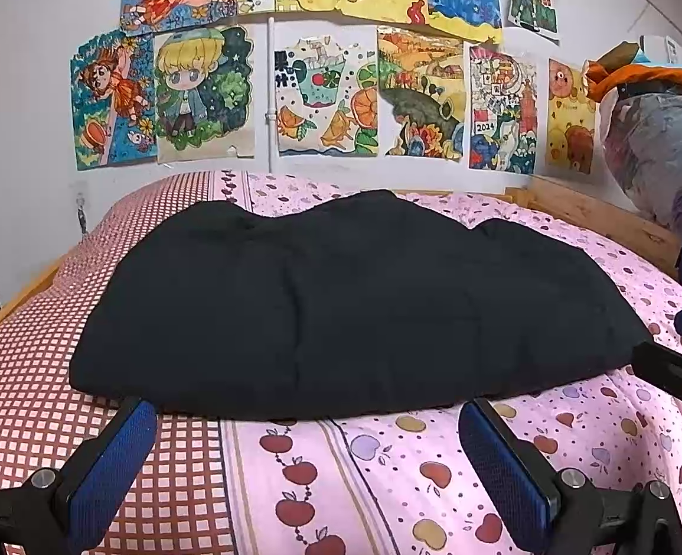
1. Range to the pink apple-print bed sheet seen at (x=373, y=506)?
16.5 centimeters
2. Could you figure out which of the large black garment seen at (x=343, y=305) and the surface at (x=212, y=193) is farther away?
the surface at (x=212, y=193)
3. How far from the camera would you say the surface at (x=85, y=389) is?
17.0 centimeters
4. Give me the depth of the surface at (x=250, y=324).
21.1 centimeters
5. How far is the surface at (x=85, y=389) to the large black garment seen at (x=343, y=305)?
17.1 centimeters
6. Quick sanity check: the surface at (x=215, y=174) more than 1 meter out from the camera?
no
